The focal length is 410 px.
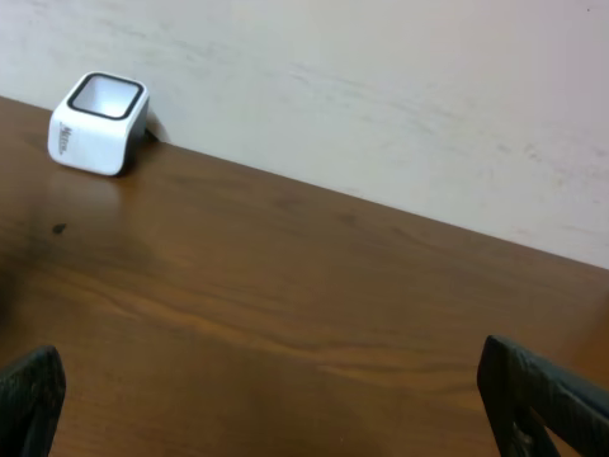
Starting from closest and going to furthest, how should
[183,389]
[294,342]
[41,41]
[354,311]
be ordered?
[183,389] < [294,342] < [354,311] < [41,41]

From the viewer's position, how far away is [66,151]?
0.443 metres

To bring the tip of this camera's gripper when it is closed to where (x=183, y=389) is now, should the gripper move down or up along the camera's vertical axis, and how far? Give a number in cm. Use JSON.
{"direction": "down", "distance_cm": 7.3}

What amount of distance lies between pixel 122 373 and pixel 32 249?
0.152 m

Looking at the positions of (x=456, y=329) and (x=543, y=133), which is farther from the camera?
(x=543, y=133)

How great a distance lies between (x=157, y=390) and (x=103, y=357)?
0.045 meters

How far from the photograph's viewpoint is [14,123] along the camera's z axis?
0.505 meters

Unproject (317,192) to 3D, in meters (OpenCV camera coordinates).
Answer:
(0.018, -0.053, 0.609)

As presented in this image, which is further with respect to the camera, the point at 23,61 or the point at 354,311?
the point at 23,61

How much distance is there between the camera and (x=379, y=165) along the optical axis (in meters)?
0.617

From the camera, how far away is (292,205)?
548 mm

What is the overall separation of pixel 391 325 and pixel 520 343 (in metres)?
0.148

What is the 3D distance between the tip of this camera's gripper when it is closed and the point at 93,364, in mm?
217

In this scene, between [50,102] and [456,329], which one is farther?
[50,102]

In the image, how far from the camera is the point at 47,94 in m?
0.562

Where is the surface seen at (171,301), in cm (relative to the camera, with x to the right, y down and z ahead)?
(-11.0, 6.0, 33.2)

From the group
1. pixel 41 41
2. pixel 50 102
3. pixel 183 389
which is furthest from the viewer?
pixel 50 102

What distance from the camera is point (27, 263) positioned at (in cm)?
31.4

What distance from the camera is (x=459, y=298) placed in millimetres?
477

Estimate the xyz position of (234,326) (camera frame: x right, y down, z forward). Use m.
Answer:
(-0.058, 0.080, 0.331)

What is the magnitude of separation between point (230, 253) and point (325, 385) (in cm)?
16.6

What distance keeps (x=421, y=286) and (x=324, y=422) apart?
0.235 metres

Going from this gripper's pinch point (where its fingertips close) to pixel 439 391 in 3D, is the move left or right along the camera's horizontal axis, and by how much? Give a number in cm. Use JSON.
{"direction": "right", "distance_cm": 11.8}

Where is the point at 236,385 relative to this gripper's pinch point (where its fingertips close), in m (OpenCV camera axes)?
(-0.038, 0.075, 0.190)

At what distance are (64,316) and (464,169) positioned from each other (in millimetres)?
548

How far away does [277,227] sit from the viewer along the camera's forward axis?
486mm

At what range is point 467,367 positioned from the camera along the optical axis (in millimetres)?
380
